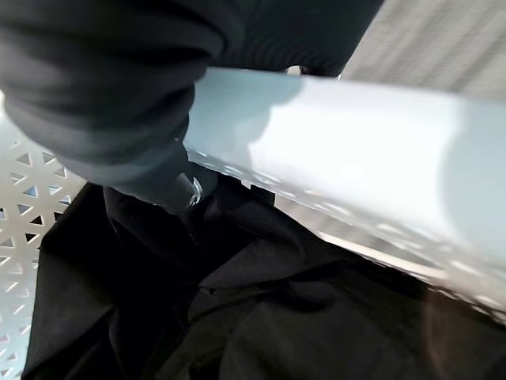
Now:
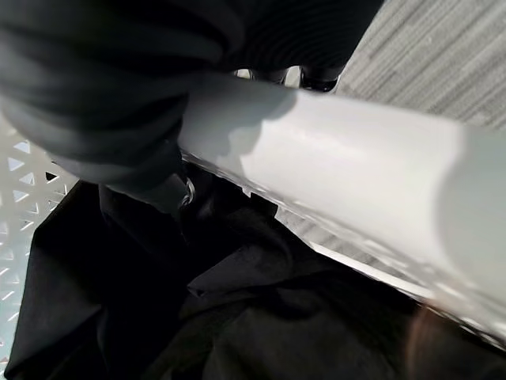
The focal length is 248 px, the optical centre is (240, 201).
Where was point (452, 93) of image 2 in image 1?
hidden
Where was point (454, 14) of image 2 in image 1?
hidden
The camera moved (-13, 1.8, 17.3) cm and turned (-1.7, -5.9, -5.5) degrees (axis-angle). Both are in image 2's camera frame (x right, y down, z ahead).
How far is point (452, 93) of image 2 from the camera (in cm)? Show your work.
In image 1: hidden, so can't triangulate
Depth ≈ 61.6 cm
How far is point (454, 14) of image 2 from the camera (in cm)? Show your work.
In image 1: hidden, so can't triangulate
Depth ≈ 65.1 cm
